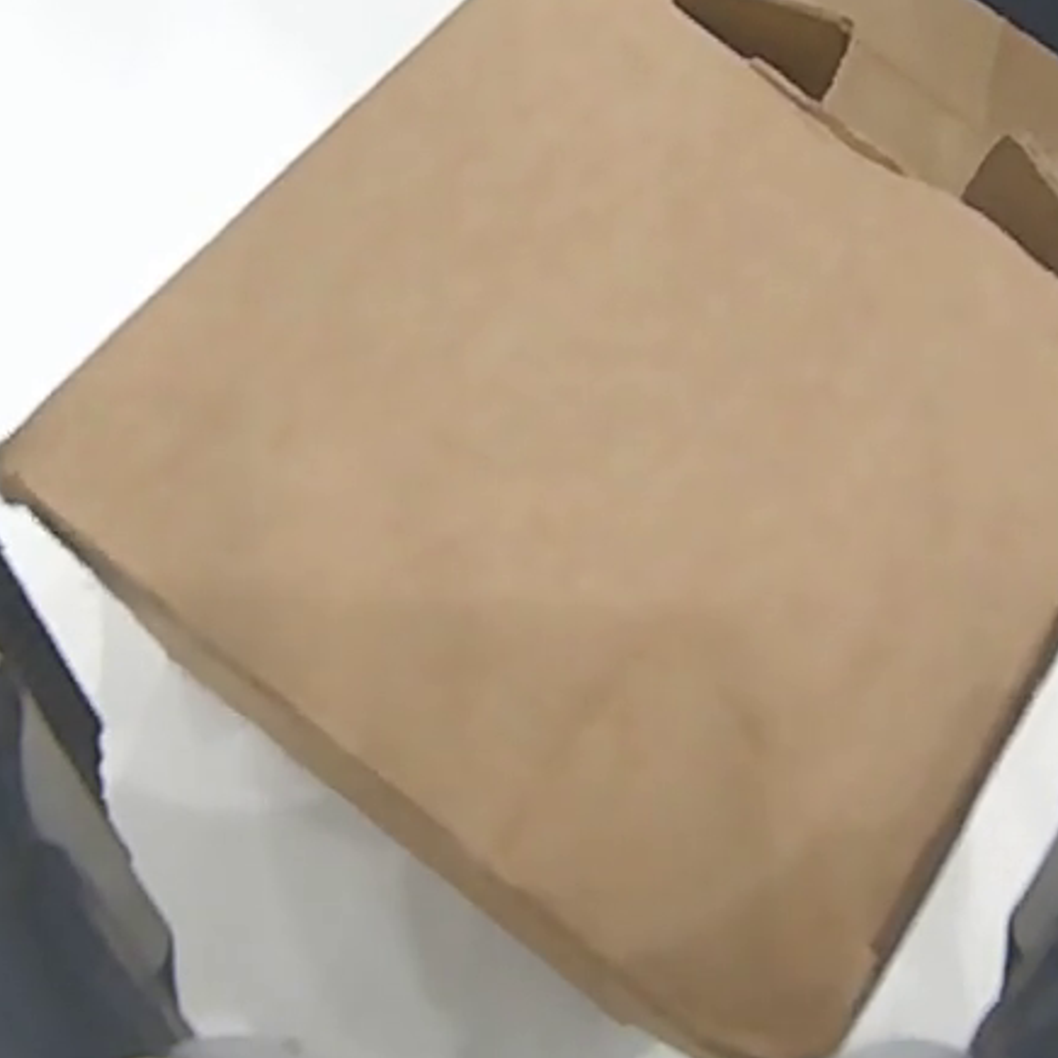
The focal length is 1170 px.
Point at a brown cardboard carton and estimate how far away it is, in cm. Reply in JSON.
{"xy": [646, 454], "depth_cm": 9.9}
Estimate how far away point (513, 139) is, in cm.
11.2
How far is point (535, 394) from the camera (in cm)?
10.0
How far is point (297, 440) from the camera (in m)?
0.096
